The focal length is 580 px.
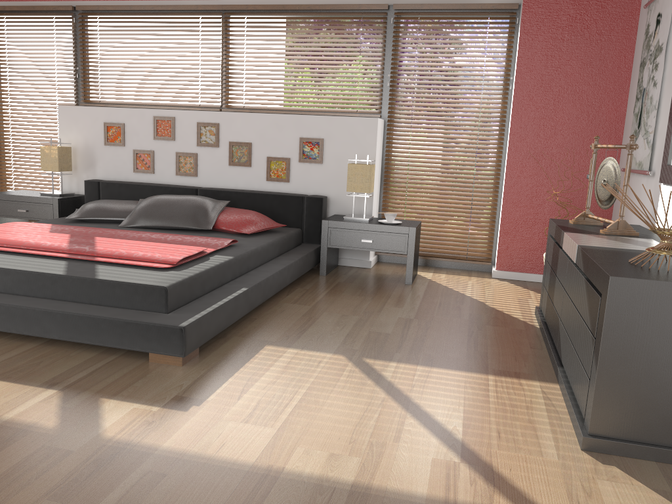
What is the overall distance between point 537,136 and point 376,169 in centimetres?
125

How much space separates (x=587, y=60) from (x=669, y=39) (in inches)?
34.8

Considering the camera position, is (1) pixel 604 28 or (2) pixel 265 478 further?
(1) pixel 604 28

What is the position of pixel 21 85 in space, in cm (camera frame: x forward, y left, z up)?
(564, 305, 161)

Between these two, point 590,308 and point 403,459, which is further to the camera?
point 590,308

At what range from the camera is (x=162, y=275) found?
284 cm

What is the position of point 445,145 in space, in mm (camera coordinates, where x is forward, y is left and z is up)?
(4734, -894, 867)

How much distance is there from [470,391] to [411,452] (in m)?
0.60

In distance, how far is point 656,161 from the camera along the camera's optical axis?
340 cm

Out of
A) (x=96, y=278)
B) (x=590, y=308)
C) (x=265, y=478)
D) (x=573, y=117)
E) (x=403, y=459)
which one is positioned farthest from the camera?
(x=573, y=117)

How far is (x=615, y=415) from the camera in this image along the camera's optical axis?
6.41ft

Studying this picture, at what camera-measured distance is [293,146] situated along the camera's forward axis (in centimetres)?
475

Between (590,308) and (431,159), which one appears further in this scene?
(431,159)

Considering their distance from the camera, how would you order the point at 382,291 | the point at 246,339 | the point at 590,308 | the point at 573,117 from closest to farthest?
the point at 590,308
the point at 246,339
the point at 382,291
the point at 573,117

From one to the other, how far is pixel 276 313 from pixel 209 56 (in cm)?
277

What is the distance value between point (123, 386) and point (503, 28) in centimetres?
379

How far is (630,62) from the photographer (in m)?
4.16

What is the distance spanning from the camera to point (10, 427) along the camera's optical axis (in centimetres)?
194

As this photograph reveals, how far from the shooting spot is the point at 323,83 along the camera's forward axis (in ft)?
16.1

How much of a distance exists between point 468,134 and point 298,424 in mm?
3259

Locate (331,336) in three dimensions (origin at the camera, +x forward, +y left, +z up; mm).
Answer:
(3025, 22, -438)

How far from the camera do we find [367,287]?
412 centimetres

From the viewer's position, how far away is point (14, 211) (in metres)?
4.97
